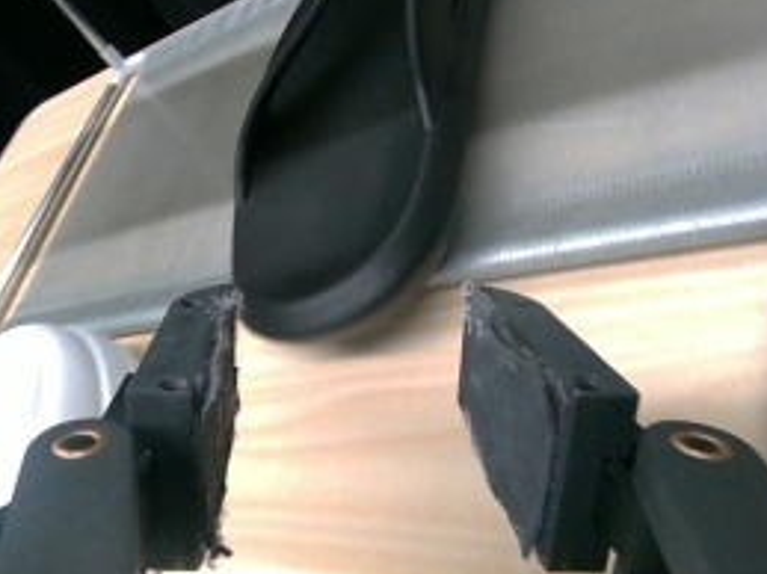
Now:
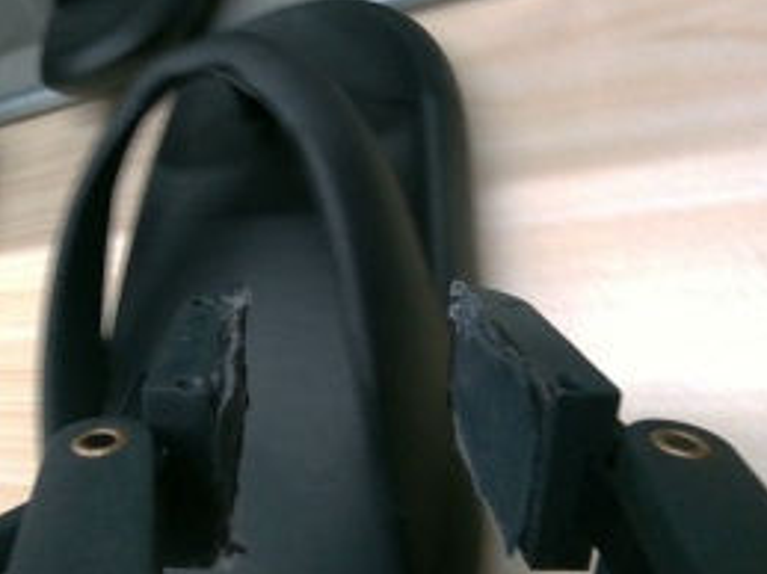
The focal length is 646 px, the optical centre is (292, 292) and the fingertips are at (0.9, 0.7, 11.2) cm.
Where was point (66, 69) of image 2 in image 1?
[288, 322]
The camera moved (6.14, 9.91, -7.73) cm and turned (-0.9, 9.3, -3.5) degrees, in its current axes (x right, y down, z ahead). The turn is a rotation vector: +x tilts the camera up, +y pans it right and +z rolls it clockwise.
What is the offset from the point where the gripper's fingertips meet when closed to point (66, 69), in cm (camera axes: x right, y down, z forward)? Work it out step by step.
Same point in image 1: (288, 322)
Lens distortion: small
With the camera's turn undone = (288, 322) rotated by (0.9, -9.3, 3.5) degrees = (181, 309)
Shift in y = 309 - 69 = 240 px
Pixels from centre = 309 - 292 = 17 px
Depth = (focal length · move down - pixels from centre · move ahead) / shift = (646 · 9.91 - 17 · (-7.73)) / 240 = (6401.86 - (-131.41)) / 240 = 6533.27 / 240 = 27.2 cm
Right of the camera = (x - centre x) · depth / focal length = (66 - 292) · 27.2 / 646 = -9.5 cm
Down from the camera = (y - centre y) · depth / focal length = (69 - 292) · 27.2 / 646 = -9.4 cm
Offset = (right, down, depth) - fingertips = (-9.5, -9.4, 27.2) - (0.9, 0.7, 11.2) = (-10.4, -10.1, 16.0) cm
Between the fingers? no
